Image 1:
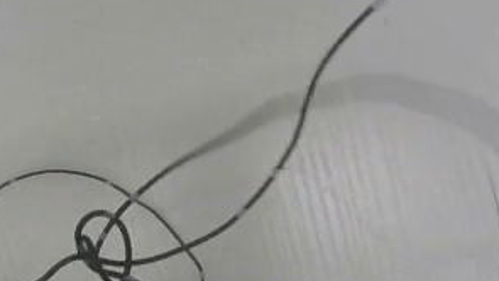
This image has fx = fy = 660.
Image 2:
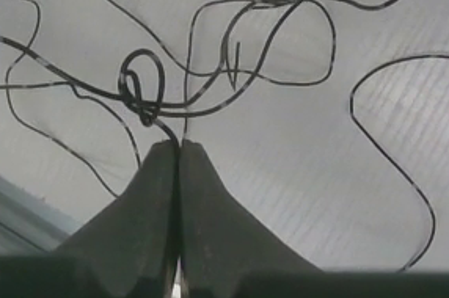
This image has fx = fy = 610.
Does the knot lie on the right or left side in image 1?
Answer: left
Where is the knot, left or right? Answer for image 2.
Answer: left
